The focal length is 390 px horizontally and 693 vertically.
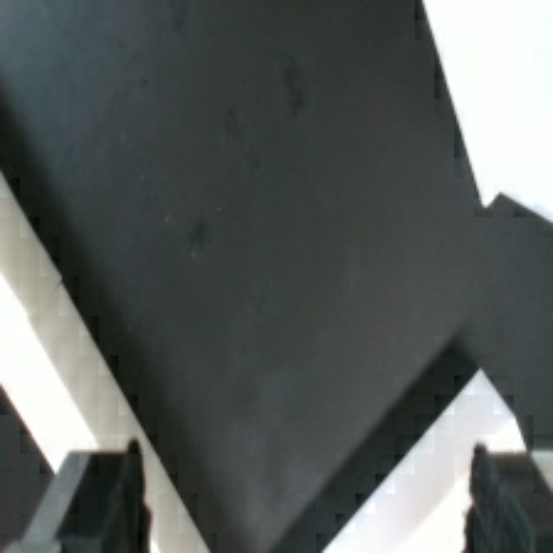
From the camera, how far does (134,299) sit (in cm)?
19.3

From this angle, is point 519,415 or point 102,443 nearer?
point 102,443

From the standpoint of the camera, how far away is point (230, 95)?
0.18 m

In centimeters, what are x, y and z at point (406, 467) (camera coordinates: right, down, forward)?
(6.7, 5.9, 21.0)

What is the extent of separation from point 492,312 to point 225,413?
0.468ft

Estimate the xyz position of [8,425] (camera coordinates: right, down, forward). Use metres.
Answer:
(-0.139, 0.044, 0.200)

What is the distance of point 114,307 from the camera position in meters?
0.19

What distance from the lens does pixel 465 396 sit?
206 millimetres

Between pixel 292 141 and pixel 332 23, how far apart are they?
0.113ft

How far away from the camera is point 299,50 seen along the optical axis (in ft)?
0.58

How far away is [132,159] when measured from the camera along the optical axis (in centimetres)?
18.2

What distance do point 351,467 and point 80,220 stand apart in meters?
0.16

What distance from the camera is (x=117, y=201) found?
0.608 feet

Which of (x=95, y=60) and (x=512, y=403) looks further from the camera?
(x=512, y=403)

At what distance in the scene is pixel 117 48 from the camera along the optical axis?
17.4cm

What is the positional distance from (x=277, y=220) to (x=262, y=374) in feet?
0.15

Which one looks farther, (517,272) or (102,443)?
(517,272)

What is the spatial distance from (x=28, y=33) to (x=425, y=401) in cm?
21.6

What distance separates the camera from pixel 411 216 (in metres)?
0.19

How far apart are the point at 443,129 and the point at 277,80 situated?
0.264ft

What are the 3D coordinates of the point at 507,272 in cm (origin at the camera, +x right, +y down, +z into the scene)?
(11.7, 0.0, 20.2)
